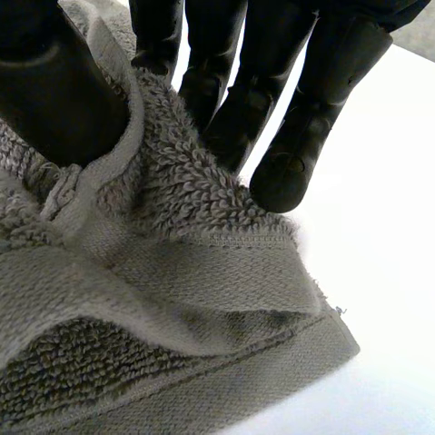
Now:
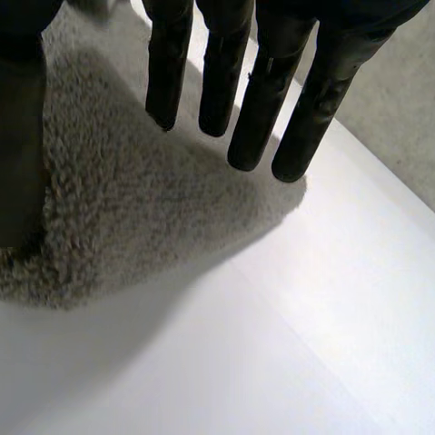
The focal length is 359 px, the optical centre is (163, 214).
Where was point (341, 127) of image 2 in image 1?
[403, 51]
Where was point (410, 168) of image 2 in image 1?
out of view
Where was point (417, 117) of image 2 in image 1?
out of view
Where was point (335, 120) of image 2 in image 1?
[394, 46]
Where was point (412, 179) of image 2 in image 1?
out of view
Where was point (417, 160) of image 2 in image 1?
out of view
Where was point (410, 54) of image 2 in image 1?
out of view
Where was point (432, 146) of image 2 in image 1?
out of view
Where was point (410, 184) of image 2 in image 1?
out of view
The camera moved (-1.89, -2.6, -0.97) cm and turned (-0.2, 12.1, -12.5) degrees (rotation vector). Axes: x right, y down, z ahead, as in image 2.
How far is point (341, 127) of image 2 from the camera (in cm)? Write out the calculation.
In image 1: (403, 51)
Lens distortion: small
Without the rotation = (403, 51) rotated by (0.2, -12.1, 12.5) degrees = (331, 110)
Parallax in y = 110 − 127 = -17 px
Pixels from centre = 110 − 214 = -104 px
Depth = (focal length × move down − pixels from centre × move ahead) / parallax = (359 × (-2.6) − (-104) × (-0.97)) / (-17) = (-933.4 − 100.88) / (-17) = -1034.28 / (-17) = 60.8 cm
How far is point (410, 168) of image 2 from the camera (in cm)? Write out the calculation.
In image 1: out of view, so can't triangulate
Depth ≈ 59.9 cm
